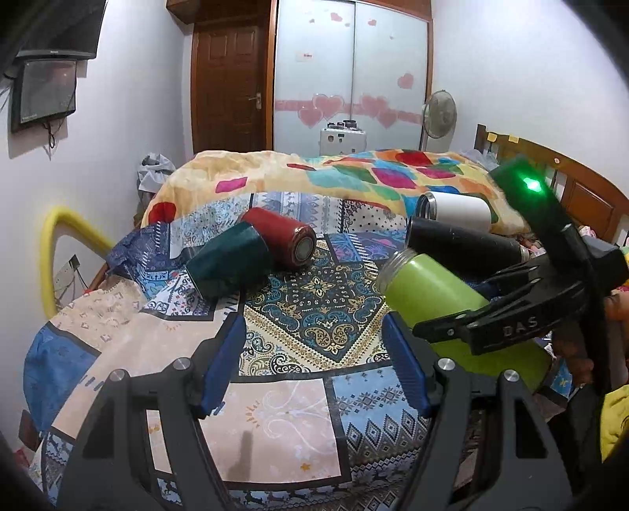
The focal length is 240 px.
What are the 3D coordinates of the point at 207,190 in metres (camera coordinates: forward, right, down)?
(0.616, -0.303, -0.177)

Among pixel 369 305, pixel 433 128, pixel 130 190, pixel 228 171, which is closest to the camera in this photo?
pixel 369 305

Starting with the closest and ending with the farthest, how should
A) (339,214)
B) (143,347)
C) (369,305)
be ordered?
1. (143,347)
2. (369,305)
3. (339,214)

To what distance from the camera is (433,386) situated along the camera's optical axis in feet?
0.20

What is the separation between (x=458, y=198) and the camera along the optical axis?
0.36 m

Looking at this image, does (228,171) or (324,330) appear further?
(228,171)

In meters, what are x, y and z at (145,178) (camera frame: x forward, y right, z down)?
(1.285, -1.150, -0.506)

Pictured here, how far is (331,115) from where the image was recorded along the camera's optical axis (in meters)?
1.89

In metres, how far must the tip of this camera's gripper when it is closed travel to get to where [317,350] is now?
0.09

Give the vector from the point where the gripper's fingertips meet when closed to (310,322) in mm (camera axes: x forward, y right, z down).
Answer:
(106, -5, 35)

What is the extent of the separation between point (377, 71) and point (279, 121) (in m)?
1.02

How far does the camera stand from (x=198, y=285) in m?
0.23

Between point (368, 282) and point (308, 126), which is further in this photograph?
point (308, 126)

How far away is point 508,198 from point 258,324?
0.23m

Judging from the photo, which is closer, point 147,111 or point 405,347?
point 405,347

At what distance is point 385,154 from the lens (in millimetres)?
1097

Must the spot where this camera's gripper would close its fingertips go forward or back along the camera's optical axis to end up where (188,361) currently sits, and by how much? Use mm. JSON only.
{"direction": "back", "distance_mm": 60}

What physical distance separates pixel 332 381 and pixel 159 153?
2.27m

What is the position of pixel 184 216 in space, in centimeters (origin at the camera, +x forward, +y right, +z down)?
(58.0, -35.4, -9.8)

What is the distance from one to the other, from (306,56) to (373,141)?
1016 mm

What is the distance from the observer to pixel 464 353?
0.13 metres

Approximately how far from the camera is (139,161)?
1346 mm

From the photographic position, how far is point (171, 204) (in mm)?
592

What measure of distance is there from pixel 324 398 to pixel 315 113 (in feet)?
7.11

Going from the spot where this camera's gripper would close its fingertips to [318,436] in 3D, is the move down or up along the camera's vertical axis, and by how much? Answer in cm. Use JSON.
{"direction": "down", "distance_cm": 9.5}

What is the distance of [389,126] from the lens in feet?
6.50

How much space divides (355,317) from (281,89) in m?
2.11
